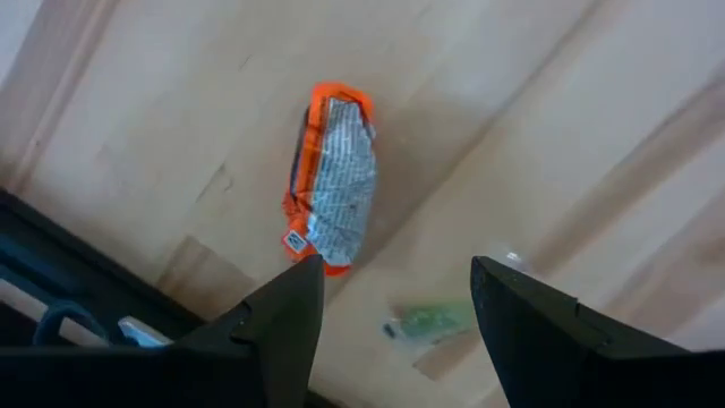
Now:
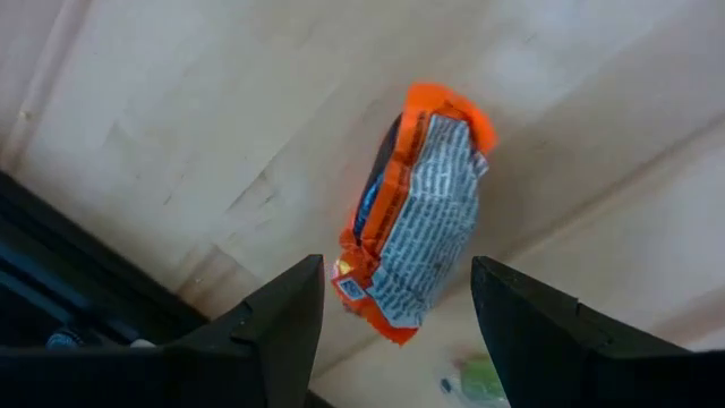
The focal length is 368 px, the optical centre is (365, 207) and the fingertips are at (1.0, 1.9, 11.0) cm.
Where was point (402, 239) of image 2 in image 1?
[323, 187]
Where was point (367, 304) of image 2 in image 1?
[308, 251]
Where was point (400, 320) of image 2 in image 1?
[333, 258]
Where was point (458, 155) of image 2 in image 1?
[355, 126]
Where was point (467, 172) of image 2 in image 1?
[363, 137]
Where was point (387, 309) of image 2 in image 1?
[322, 250]
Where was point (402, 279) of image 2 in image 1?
[328, 219]
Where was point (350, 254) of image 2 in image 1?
[290, 211]
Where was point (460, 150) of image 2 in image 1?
[356, 123]
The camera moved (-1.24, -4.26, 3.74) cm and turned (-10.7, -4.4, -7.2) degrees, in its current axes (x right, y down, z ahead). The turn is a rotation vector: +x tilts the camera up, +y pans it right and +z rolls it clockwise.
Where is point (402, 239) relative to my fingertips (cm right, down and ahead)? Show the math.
Same point in image 1: (323, 187)
Lens distortion: small
Without the rotation = (323, 187) rotated by (10.7, 4.4, 7.2) degrees = (358, 113)
Shift in y = 113 - 239 = -126 px
Pixels from centre = 113 - 207 = -94 px
Depth = (focal length · move down - pixels from centre · move ahead) / shift = (368 · (-4.26) - (-94) · 3.74) / (-126) = (-1567.68 - (-351.56)) / (-126) = -1216.12 / (-126) = 9.7 cm
Right of the camera = (x - centre x) · depth / focal length = (402 - 365) · 9.7 / 368 = 1.0 cm
Down from the camera = (y - centre y) · depth / focal length = (239 - 207) · 9.7 / 368 = 0.8 cm
From the fingertips = (right, down, depth) - fingertips = (1.0, 0.8, 9.7) - (1.0, 1.9, 11.0) = (0.0, -1.1, -1.3) cm
Between the fingers? maybe
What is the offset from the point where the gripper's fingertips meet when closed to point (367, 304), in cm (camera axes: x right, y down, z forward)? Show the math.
Same point in image 1: (308, 251)
Lens distortion: small
Without the rotation = (308, 251) rotated by (10.7, 4.4, 7.2) degrees = (336, 176)
Shift in y = 176 - 304 = -128 px
Pixels from centre = 176 - 207 = -31 px
Depth = (focal length · move down - pixels from centre · move ahead) / shift = (368 · (-4.26) - (-31) · 3.74) / (-128) = (-1567.68 - (-115.94)) / (-128) = -1451.74 / (-128) = 11.3 cm
Right of the camera = (x - centre x) · depth / focal length = (367 - 365) · 11.3 / 368 = 0.1 cm
Down from the camera = (y - centre y) · depth / focal length = (304 - 207) · 11.3 / 368 = 3.0 cm
From the fingertips = (right, down, depth) - fingertips = (0.1, 3.0, 11.3) - (1.0, 1.9, 11.0) = (-0.9, 1.1, 0.3) cm
Between the fingers? maybe
